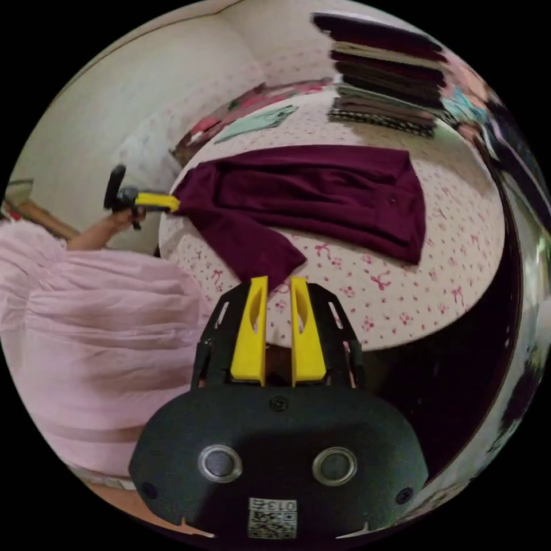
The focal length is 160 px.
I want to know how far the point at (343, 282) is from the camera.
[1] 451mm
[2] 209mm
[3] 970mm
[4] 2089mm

[2] 209mm

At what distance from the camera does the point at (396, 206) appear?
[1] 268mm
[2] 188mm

[2] 188mm

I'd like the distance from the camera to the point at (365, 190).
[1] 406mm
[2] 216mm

[2] 216mm

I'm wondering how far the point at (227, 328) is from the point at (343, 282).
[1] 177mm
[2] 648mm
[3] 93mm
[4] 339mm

[1] 177mm

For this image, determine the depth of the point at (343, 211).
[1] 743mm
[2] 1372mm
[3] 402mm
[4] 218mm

[4] 218mm

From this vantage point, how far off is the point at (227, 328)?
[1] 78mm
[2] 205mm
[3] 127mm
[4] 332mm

[1] 78mm

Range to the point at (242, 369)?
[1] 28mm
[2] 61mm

[2] 61mm

